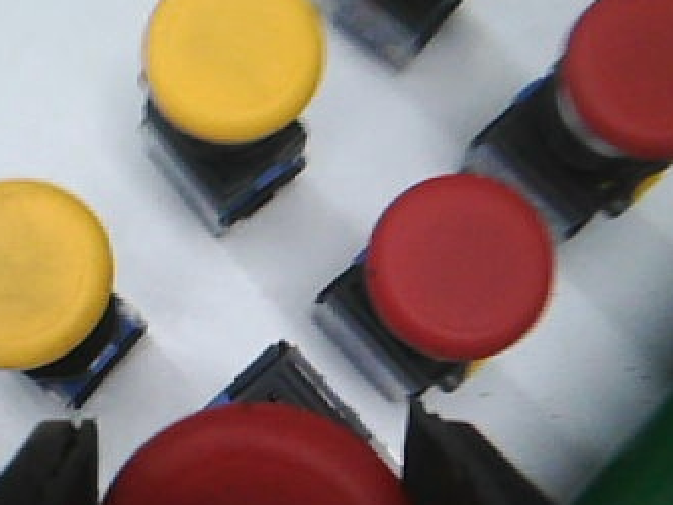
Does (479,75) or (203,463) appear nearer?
(203,463)

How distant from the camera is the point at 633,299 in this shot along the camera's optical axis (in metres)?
0.287

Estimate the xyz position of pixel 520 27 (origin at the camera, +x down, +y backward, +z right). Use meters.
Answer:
(-0.067, -0.302, 0.054)

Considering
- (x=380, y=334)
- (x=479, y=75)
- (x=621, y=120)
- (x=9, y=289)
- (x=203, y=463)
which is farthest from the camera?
(x=479, y=75)

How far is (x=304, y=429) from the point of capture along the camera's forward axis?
11.5 cm

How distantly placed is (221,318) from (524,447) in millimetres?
89

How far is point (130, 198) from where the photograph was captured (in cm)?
27.4

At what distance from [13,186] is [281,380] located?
0.222ft

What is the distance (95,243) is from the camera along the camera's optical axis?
0.195 metres

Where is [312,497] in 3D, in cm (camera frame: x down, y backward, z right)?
(2.7, -11.0, -0.3)

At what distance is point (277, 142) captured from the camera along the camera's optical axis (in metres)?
0.242

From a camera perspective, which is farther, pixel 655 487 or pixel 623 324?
pixel 623 324

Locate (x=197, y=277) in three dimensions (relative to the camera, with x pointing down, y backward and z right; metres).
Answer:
(0.007, -0.272, -0.039)

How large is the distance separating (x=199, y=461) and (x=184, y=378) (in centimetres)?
15.6

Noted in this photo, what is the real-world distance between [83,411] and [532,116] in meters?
0.138

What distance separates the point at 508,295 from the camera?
0.203 m

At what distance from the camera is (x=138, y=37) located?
28.5 centimetres

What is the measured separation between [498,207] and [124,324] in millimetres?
97

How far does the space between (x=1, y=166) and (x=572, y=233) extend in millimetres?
157

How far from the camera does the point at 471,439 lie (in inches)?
4.61

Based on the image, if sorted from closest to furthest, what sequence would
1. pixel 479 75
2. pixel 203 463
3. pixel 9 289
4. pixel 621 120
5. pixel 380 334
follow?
pixel 203 463 < pixel 9 289 < pixel 621 120 < pixel 380 334 < pixel 479 75

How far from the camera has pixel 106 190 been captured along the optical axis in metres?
0.274

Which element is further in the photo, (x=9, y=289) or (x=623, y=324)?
(x=623, y=324)
